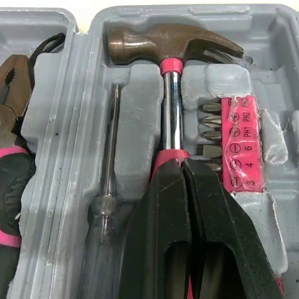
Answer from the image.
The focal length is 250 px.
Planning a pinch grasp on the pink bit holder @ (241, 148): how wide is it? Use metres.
It's about 0.016 metres across.
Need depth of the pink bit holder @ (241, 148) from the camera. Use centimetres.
The camera is 10.5 centimetres from the pink bit holder @ (241, 148).
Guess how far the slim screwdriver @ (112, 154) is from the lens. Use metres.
About 0.110 metres from the camera.
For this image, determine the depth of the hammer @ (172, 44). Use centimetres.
The hammer @ (172, 44) sits about 12.8 centimetres away.
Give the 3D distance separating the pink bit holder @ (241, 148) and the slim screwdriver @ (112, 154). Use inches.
About 2.2 inches, straight-line.
